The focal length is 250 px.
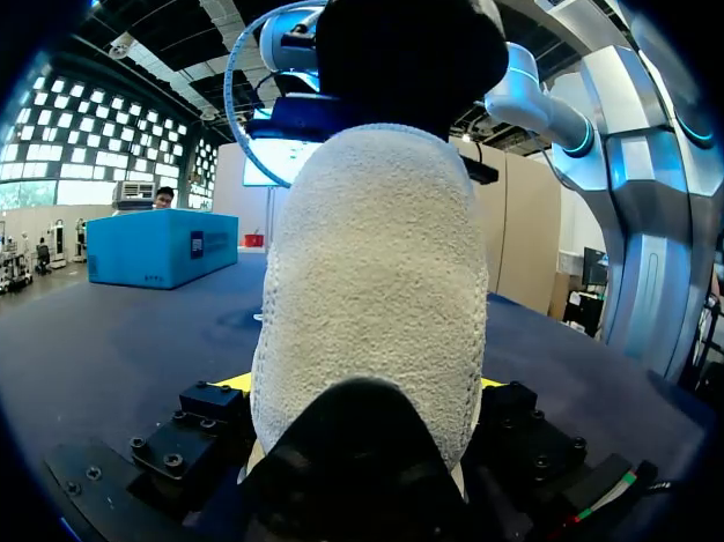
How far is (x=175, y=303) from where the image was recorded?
27.3 centimetres

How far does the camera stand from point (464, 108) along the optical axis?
0.292 feet

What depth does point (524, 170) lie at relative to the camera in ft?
6.798

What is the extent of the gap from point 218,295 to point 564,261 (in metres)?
3.202

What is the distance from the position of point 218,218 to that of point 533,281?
292.5 cm

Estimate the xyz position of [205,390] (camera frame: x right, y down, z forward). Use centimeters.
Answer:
(-5.2, 3.9, 6.2)

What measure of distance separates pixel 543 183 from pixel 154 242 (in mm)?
3148

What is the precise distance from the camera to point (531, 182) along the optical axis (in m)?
2.094

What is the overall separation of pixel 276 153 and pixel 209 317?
5.459 feet

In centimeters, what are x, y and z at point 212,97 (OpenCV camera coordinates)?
(-334.8, -395.5, 368.4)

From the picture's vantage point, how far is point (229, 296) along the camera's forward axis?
338 millimetres

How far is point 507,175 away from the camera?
2093 mm

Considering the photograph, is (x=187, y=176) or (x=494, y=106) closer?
(x=494, y=106)

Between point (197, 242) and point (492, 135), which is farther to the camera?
point (492, 135)

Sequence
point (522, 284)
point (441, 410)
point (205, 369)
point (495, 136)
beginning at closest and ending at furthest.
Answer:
point (441, 410)
point (205, 369)
point (522, 284)
point (495, 136)

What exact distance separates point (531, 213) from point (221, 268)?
2.807 meters

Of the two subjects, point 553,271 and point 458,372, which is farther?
point 553,271

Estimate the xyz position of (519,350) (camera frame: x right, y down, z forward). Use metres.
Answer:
(0.168, 0.083, 0.211)

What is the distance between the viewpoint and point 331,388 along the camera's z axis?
0.047 m

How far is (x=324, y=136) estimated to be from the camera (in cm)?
10.8

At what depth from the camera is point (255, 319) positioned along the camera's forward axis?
0.866 ft

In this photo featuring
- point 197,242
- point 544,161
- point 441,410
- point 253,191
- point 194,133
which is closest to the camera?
point 441,410

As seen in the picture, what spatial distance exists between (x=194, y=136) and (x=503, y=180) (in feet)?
22.378
